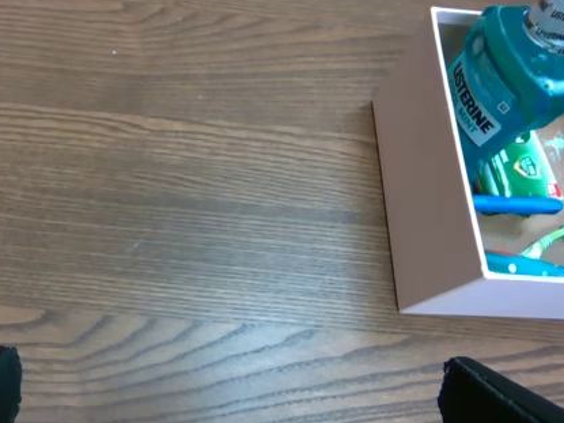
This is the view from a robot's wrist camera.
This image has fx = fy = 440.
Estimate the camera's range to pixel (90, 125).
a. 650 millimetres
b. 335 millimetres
b. 335 millimetres
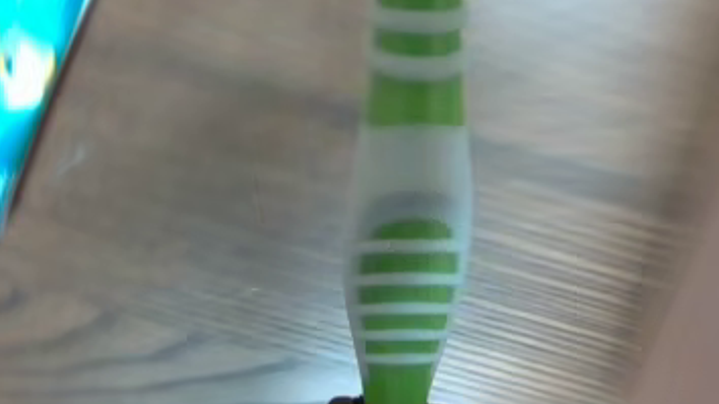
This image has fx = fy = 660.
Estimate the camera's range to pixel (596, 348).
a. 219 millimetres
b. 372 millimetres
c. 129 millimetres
a. 219 millimetres
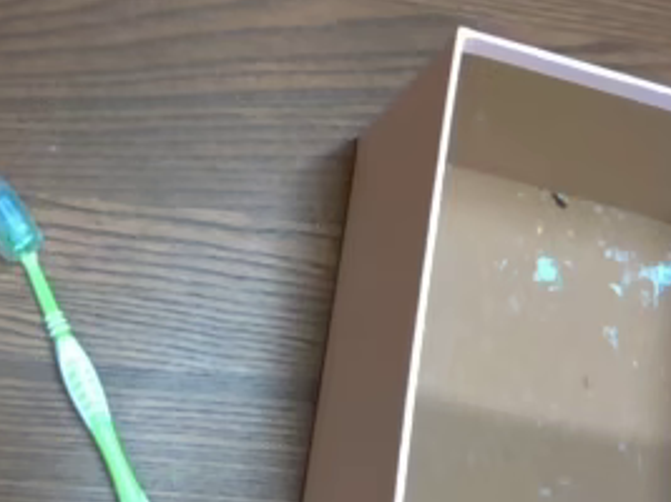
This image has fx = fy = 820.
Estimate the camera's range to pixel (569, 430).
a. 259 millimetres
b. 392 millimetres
b. 392 millimetres
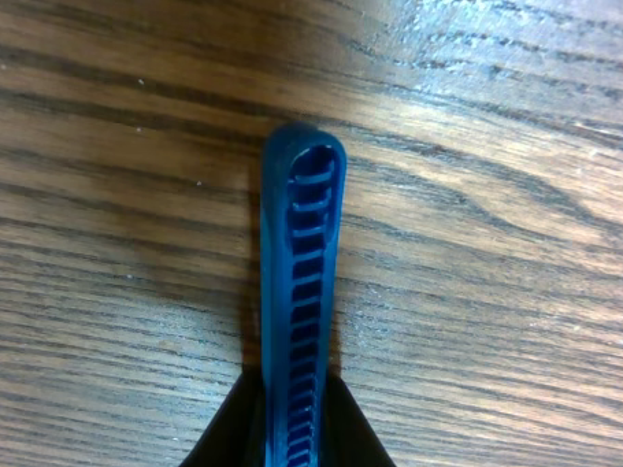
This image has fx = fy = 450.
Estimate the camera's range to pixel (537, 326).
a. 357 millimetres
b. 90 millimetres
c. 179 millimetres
b. 90 millimetres
